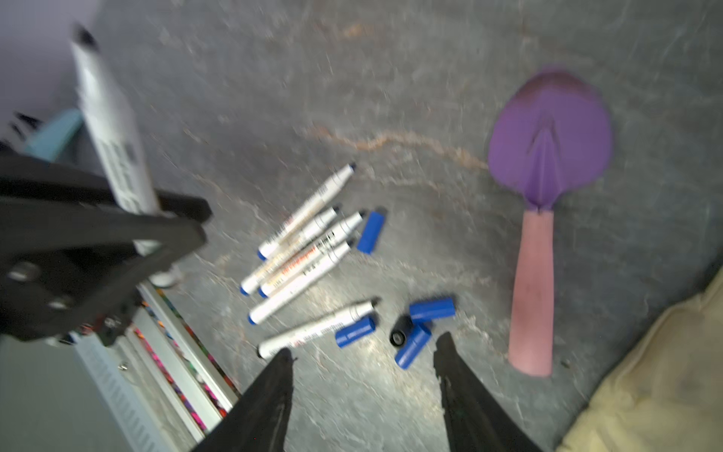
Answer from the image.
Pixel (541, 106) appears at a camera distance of 18.2 cm.
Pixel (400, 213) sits 22.3 cm from the camera.
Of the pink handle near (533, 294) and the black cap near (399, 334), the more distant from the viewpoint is the black cap.
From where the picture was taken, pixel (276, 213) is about 26.0 cm away.
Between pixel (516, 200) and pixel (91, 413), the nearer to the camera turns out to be pixel (516, 200).
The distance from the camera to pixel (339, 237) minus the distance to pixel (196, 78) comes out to -8.5 cm.
